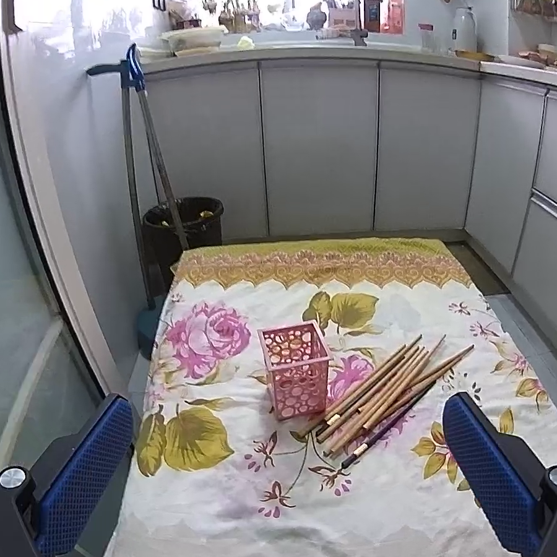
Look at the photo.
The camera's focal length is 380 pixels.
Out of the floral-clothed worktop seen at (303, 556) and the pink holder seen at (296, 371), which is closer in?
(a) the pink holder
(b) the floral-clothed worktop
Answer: (b)
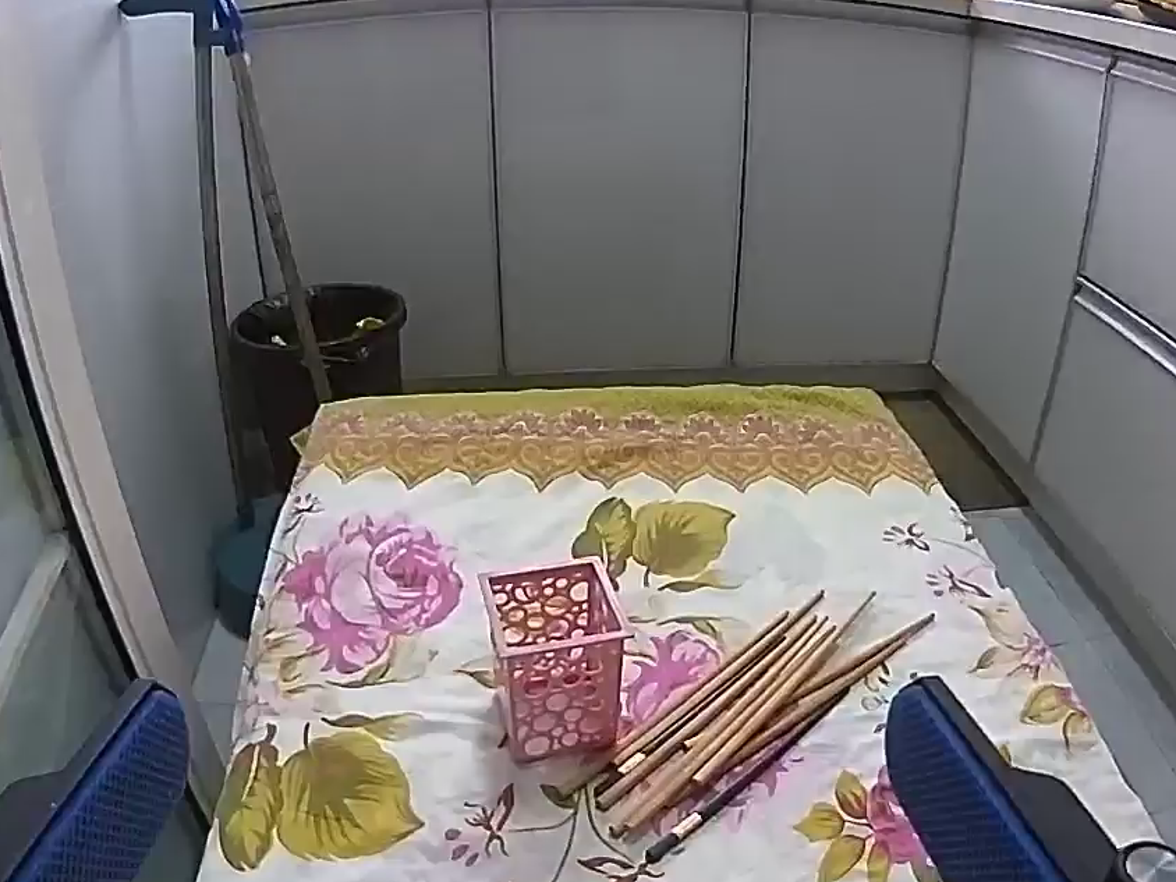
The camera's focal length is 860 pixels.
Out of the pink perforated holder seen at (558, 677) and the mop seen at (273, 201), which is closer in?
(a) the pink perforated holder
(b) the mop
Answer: (a)
